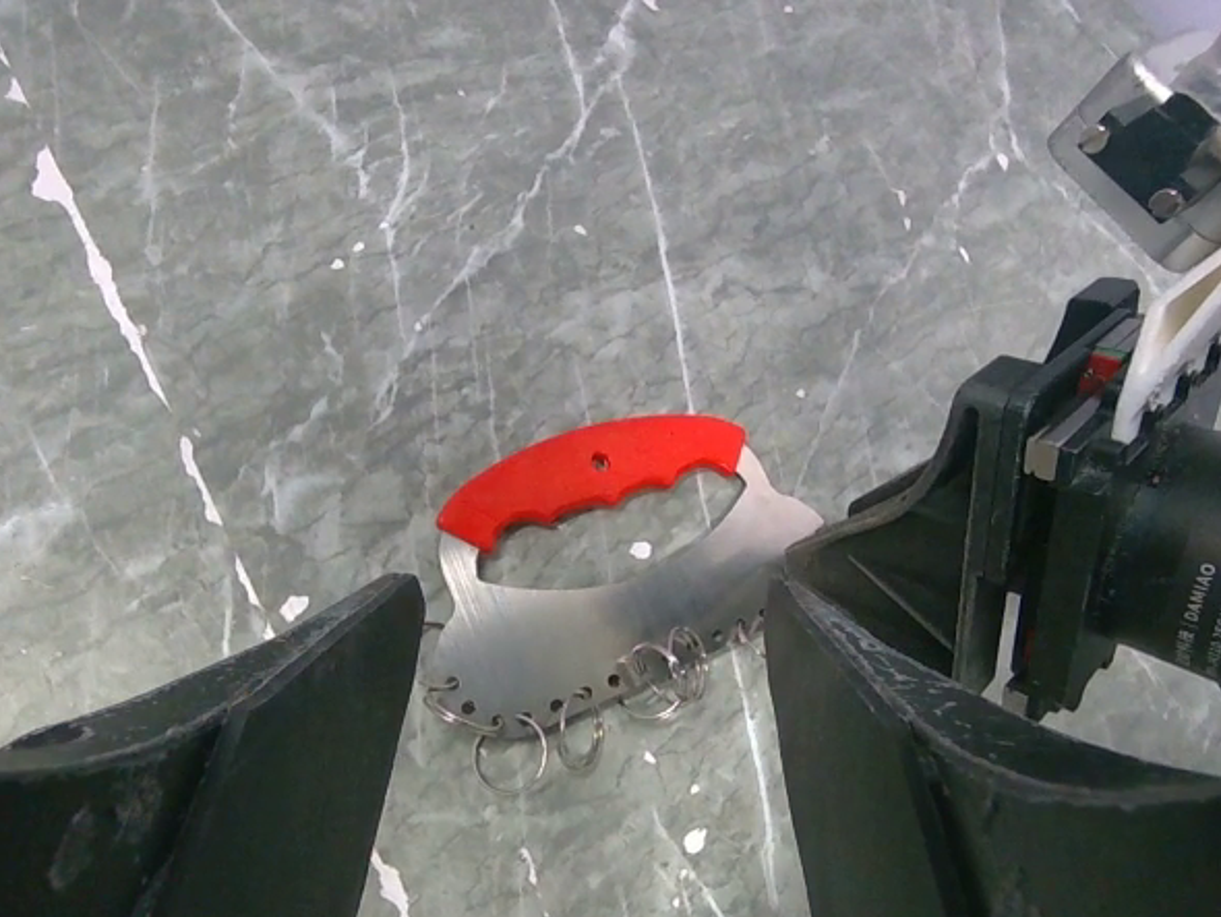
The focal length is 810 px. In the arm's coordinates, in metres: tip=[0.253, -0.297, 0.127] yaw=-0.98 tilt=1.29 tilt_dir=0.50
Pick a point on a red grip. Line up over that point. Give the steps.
Red grip: at (590, 466)
Spot straight below the gripper: (517, 701)
Offset right in the image ≈ 0.019 m
Offset up in the image ≈ 0.080 m
Image right, in the arm's axes = (cos(yaw), sin(yaw)) = (cos(-0.98), sin(-0.98)) = (0.557, -0.830)
Image up, in the arm's axes = (-sin(yaw), cos(yaw)) = (0.830, 0.557)
Move = offset right · image right + offset up · image up = 0.019 · (0.557, -0.830) + 0.080 · (0.830, 0.557) = (0.077, 0.029) m
Goal = tip + move = (0.253, -0.297) + (0.077, 0.029) = (0.330, -0.268) m
Length of the move = √(0.077² + 0.029²) = 0.082 m
Lined up before moving (within 0.02 m)? 0.082 ≥ 0.02, so no
